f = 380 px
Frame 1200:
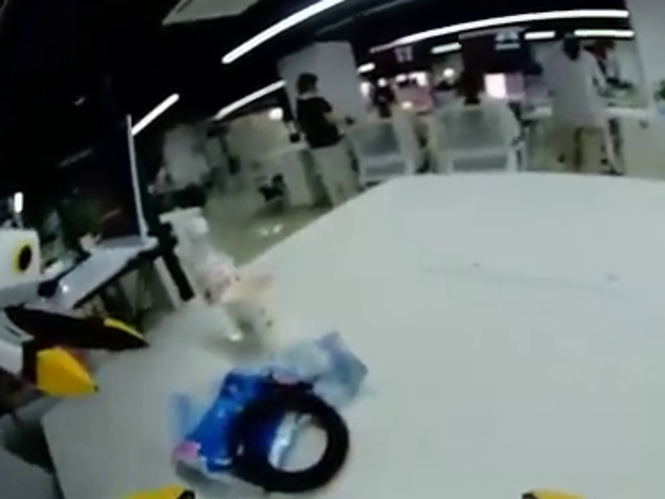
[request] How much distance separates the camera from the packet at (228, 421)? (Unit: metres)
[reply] ~0.334m.
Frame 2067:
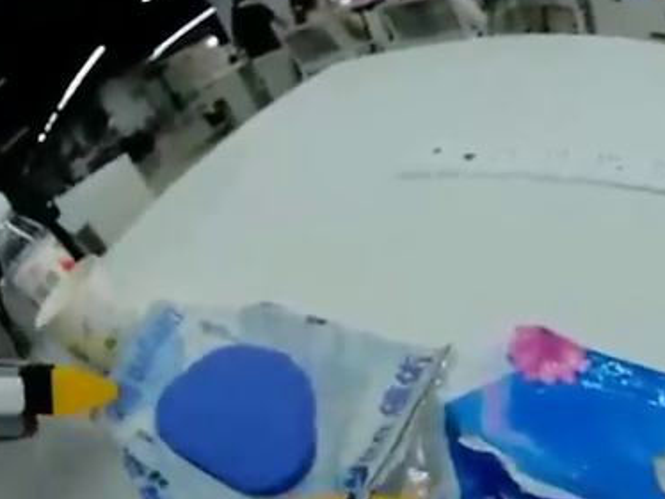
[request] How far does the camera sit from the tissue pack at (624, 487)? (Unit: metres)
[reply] ~0.073m.
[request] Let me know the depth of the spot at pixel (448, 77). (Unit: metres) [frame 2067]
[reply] ~0.494m.
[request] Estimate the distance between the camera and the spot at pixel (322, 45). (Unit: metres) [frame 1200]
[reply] ~4.722m.
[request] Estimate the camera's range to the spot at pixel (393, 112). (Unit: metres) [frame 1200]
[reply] ~2.686m.
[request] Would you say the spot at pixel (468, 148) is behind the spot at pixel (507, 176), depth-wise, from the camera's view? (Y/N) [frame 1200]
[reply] Y.
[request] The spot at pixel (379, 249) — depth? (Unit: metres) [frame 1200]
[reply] ~0.682m.
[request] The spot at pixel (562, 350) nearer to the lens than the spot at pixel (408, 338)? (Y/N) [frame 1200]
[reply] Y.
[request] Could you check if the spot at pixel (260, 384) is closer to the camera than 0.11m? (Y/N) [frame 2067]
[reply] N.
